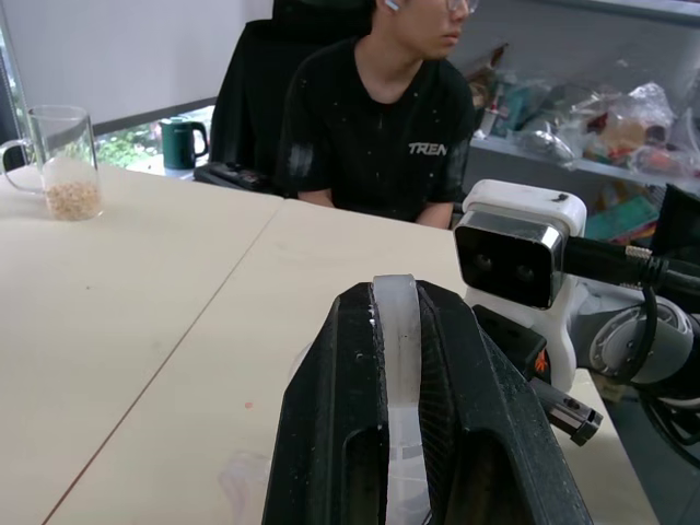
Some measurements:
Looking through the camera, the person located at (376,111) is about 886 mm away.
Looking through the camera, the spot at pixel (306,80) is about 882 mm away.
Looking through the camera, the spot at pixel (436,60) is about 891 mm away.
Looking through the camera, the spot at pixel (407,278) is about 99 mm away.
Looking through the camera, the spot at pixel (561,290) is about 186 mm away.
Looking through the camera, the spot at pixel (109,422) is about 292 mm away.
